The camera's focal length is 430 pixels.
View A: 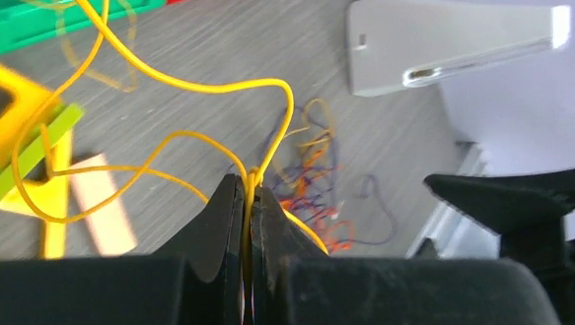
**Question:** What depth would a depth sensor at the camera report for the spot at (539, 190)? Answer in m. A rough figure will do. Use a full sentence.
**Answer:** Seen from the camera, the spot at (539, 190) lies at a depth of 0.30 m.

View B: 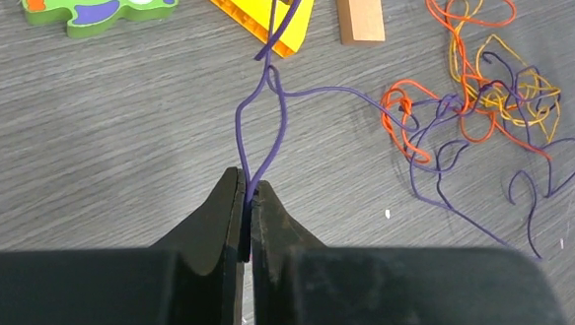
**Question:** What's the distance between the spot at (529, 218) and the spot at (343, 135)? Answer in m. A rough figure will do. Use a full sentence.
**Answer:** The distance separating the spot at (529, 218) and the spot at (343, 135) is roughly 0.19 m.

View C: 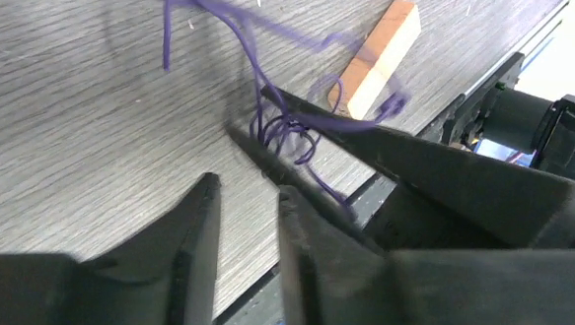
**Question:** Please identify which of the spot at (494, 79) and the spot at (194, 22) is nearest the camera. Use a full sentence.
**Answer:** Between the spot at (494, 79) and the spot at (194, 22), the lens is nearest to the spot at (194, 22).

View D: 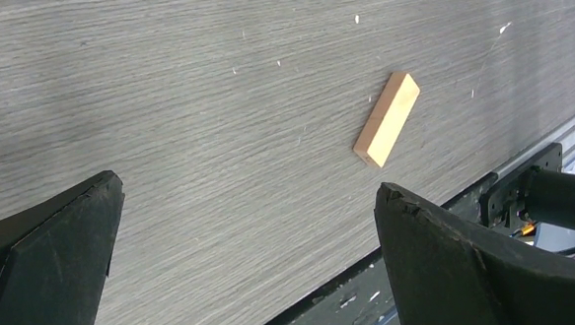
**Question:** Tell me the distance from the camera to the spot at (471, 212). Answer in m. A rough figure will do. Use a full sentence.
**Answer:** The distance between the camera and the spot at (471, 212) comes out to 0.47 m.

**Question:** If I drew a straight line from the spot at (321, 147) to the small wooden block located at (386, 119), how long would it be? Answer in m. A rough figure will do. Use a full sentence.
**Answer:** The estimated distance from the small wooden block located at (386, 119) to the spot at (321, 147) is 0.06 m.

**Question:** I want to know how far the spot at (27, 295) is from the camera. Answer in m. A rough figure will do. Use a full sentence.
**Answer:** The picture puts the spot at (27, 295) at a depth of 0.09 m.

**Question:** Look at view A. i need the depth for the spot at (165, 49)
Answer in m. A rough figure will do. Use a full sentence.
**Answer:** In camera coordinates, the spot at (165, 49) has a depth of 0.32 m.

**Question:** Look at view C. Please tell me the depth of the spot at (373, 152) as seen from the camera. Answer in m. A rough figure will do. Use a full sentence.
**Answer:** From the lens, the spot at (373, 152) is about 0.16 m away.

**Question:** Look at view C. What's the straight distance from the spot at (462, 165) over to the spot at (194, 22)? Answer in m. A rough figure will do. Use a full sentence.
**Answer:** The spot at (462, 165) and the spot at (194, 22) sit about 0.10 m from each other.

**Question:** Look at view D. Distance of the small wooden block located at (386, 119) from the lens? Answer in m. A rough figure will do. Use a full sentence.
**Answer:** The small wooden block located at (386, 119) appears at a camera distance of 0.33 m.

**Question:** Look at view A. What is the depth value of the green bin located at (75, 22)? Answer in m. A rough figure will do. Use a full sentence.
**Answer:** Seen from the camera, the green bin located at (75, 22) lies at a depth of 0.24 m.

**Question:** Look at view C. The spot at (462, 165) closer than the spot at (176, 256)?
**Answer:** no

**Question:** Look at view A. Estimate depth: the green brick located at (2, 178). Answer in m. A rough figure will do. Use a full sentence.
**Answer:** The estimated depth of the green brick located at (2, 178) from the camera is 0.21 m.

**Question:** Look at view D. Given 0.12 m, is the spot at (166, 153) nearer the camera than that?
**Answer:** no

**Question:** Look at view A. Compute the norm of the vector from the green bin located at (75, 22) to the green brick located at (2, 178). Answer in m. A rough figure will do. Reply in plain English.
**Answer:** Straight-line distance, the green bin located at (75, 22) to the green brick located at (2, 178): 0.10 m.

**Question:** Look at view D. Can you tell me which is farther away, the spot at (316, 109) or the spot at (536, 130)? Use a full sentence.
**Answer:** Comparing the spot at (316, 109) with the spot at (536, 130), the object at greater depth is the spot at (536, 130).

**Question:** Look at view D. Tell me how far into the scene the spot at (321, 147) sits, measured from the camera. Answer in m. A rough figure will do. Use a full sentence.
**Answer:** The camera sees the spot at (321, 147) at a depth of 0.31 m.

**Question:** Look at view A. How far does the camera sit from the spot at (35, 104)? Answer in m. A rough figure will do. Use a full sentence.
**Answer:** From the look of it, the spot at (35, 104) is 0.23 m from the camera.

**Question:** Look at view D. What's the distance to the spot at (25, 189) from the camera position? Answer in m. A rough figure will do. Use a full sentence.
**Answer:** In camera coordinates, the spot at (25, 189) has a depth of 0.19 m.

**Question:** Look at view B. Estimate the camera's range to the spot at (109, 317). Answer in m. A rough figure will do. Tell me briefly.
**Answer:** The depth of the spot at (109, 317) is 0.03 m.

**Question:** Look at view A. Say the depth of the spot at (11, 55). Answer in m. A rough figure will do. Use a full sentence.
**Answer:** Looking through the camera, the spot at (11, 55) is about 0.25 m away.

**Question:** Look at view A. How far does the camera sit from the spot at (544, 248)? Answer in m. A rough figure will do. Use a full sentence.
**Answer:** The z-distance from the camera to the spot at (544, 248) is 0.30 m.

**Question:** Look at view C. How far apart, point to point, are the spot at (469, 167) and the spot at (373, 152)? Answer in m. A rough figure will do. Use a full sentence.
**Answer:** As the crow flies, the spot at (469, 167) to the spot at (373, 152) is 0.03 m.

